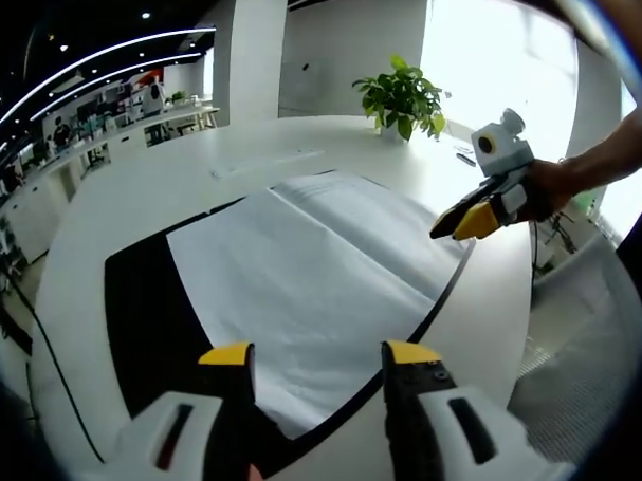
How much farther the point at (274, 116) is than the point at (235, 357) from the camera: 266 cm.
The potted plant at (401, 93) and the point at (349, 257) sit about 76 cm from each other.
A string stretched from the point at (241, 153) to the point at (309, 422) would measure 59 cm.
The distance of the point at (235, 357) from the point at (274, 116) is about 326 cm.
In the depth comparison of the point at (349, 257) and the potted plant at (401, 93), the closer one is the point at (349, 257).
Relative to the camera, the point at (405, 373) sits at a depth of 7 cm.
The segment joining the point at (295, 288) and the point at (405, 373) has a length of 15 cm.
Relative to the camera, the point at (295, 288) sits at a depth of 21 cm.
